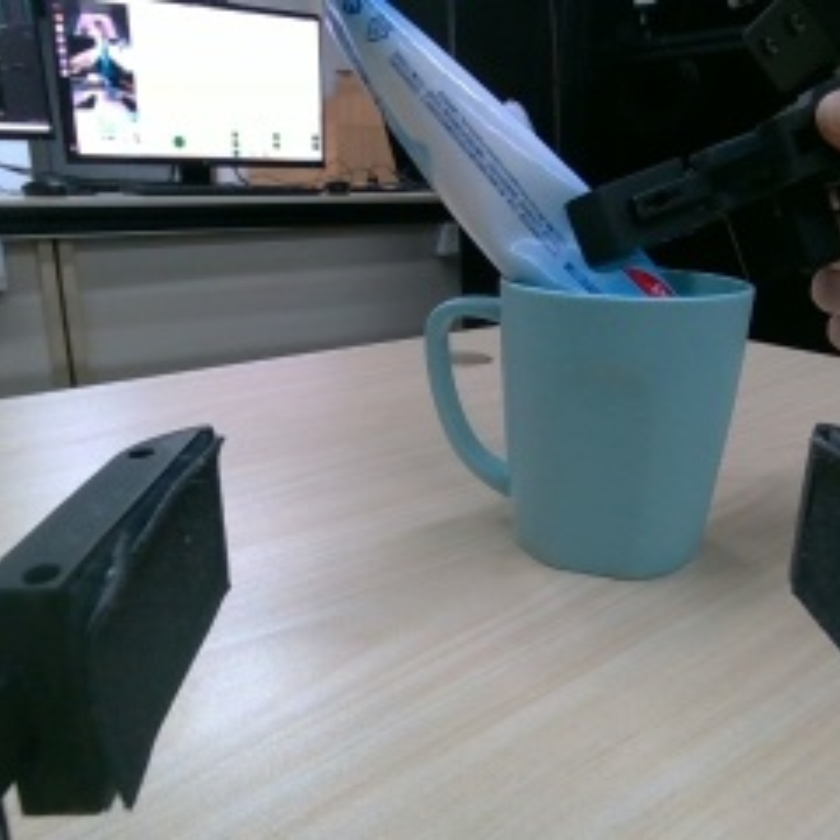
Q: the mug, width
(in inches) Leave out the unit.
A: 4
